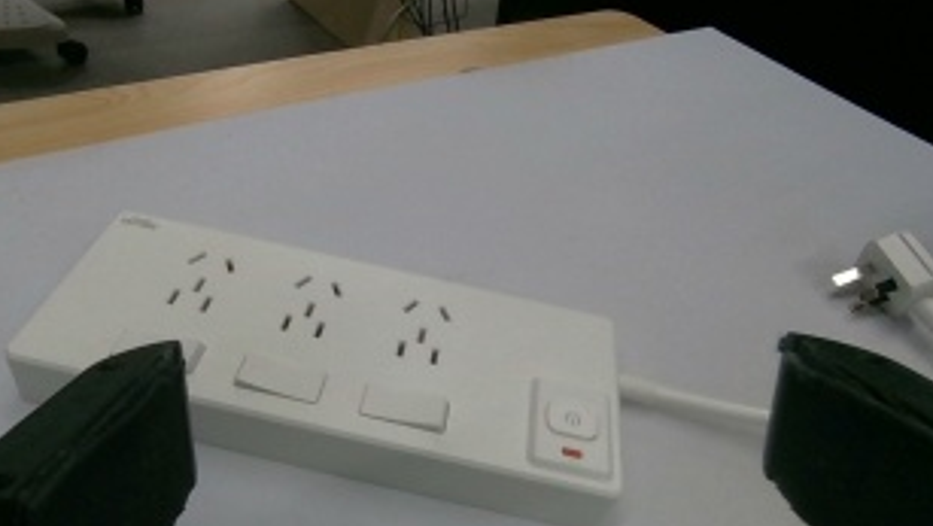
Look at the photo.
**Suppose the plug is moved to where the power strip now sits. Which way does it go in the image, left or right?**
left

**Which of the plug or the power strip survives longer if the picture is cropped downward from its top?**
the power strip

**One person says the power strip is left of the plug in the camera view; another says right. Which word did the mistaken person use: left or right?**
right

